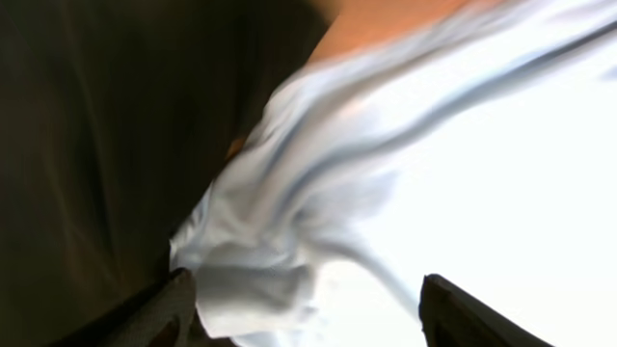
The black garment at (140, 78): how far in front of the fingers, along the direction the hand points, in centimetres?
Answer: Roughly 11.5 centimetres.
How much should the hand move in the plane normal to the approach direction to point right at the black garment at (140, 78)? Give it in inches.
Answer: Move the gripper 3.8 inches left and 1.7 inches up.
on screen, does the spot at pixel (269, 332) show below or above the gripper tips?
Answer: In the frame, the spot at pixel (269, 332) is below the gripper tips.
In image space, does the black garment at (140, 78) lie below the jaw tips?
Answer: No.
